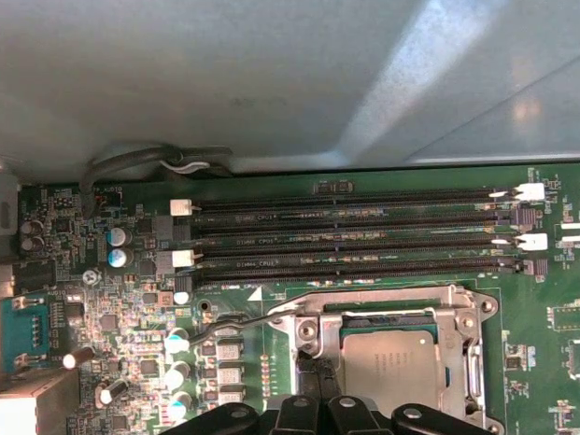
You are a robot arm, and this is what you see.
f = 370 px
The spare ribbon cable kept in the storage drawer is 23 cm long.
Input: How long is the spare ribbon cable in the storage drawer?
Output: The spare ribbon cable is 23 cm long.
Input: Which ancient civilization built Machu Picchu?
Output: The Inca
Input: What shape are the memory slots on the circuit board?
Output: Long, thin and straight
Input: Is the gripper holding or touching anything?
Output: The gripper is over the left side of the metal processor socket frame, but it isn't clear whether it is holding or touching it.
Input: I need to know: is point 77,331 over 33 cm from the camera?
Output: no
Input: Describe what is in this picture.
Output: A black gripper reaches over a green computer motherboard with four dark memory slots and a processor in a metal socket frame, next to a grey metal panel.
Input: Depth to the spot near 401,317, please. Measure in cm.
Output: 16.0 cm
